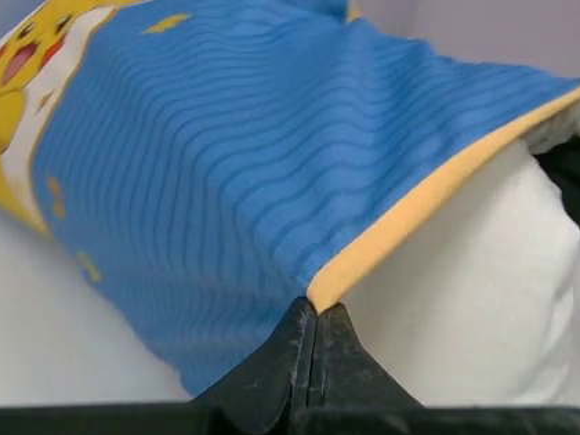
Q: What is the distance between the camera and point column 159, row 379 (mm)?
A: 455 mm
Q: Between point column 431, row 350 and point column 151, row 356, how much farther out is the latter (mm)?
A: 239 mm
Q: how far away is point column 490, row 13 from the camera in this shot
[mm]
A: 751 mm
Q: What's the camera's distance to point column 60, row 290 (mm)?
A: 499 mm
